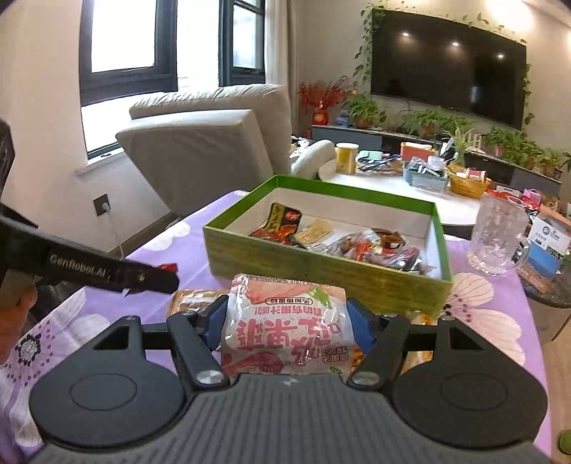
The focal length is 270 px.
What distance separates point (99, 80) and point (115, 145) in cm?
36.2

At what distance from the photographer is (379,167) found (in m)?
1.008

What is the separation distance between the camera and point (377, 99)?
6.884 feet

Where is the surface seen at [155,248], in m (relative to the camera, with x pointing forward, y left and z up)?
(0.372, 0.205, -0.015)

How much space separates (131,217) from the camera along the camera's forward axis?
118.3 centimetres

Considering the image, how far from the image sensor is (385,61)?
1875mm

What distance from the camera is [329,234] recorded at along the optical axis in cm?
40.8

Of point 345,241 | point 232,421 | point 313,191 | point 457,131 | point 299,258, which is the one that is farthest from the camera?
point 457,131

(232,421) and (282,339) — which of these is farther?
(282,339)

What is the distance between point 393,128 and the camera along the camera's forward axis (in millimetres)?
2156

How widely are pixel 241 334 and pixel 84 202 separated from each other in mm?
1198

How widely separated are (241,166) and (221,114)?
0.150m

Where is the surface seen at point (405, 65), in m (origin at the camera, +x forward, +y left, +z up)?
(1.815, -1.039, 1.540)

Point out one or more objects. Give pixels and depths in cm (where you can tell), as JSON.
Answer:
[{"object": "puffy pink-and-white snack bag", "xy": [285, 321], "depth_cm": 11.8}, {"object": "clear glass mug", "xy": [499, 239]}]

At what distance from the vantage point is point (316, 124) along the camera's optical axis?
2321 mm

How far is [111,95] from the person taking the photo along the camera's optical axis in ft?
3.101

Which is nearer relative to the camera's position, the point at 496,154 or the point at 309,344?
the point at 309,344

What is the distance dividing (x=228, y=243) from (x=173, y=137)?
53.4 cm
